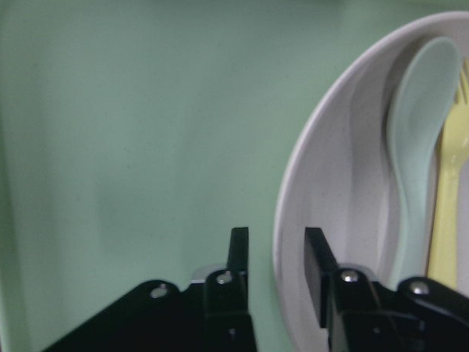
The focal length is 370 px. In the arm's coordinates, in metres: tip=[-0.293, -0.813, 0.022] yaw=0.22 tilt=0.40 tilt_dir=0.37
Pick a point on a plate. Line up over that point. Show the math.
Plate: pixel (338, 188)
Spot straight below the gripper: (278, 252)
Gap right in the picture ≈ 0.029 m
Gap up in the picture ≈ 0.026 m
Picture right, in the arm's axes = (cos(yaw), sin(yaw)) = (cos(0.22), sin(0.22)) = (0.976, 0.218)
Picture up, in the arm's axes = (-sin(yaw), cos(yaw)) = (-0.218, 0.976)
Move = gap right × picture right + gap up × picture up = 0.029 × (0.976, 0.218) + 0.026 × (-0.218, 0.976) = (0.023, 0.032) m
New position = tip + move = (-0.293, -0.813) + (0.023, 0.032) = (-0.270, -0.781) m
Length of the move = √(0.023² + 0.032²) = 0.039 m
Already lined up (within 0.02 m)? 0.039 ≥ 0.02, so no
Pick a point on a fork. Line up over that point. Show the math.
Fork: pixel (461, 133)
Spot straight below the gripper: (278, 252)
Gap right in the picture ≈ 0.091 m
Gap up in the picture ≈ 0.049 m
Picture right, in the arm's axes = (cos(yaw), sin(yaw)) = (cos(0.22), sin(0.22)) = (0.976, 0.218)
Picture up, in the arm's axes = (-sin(yaw), cos(yaw)) = (-0.218, 0.976)
Move = gap right × picture right + gap up × picture up = 0.091 × (0.976, 0.218) + 0.049 × (-0.218, 0.976) = (0.078, 0.068) m
New position = tip + move = (-0.293, -0.813) + (0.078, 0.068) = (-0.215, -0.745) m
Length of the move = √(0.078² + 0.068²) = 0.103 m
Already lined up (within 0.02 m)? 0.103 ≥ 0.02, so no
